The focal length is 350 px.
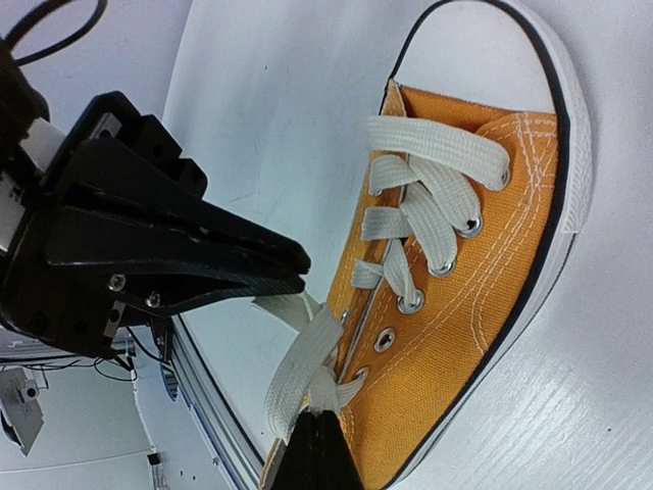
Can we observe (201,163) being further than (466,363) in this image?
Yes

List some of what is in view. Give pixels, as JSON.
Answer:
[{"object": "flat white lace", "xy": [306, 357]}]

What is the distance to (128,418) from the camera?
4.131ft

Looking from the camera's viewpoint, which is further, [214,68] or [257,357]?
[214,68]

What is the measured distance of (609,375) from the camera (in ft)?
0.31

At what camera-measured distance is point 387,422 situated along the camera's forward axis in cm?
12.4

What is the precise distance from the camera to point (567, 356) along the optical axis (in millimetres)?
109

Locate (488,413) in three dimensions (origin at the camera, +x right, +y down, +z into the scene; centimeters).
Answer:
(7.7, 7.6, 13.5)

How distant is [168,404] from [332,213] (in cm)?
49.8

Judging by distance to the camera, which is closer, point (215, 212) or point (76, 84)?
point (215, 212)

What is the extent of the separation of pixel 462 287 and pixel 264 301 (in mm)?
65

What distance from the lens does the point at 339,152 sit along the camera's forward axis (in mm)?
207

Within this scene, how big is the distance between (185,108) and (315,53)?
0.29 meters

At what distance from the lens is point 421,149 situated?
0.10m

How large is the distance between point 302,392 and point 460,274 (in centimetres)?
6.1

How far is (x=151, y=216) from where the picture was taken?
0.320 feet

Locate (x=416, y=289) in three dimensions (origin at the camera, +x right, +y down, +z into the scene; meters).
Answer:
(0.032, 0.014, 0.111)

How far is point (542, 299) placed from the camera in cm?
10.8
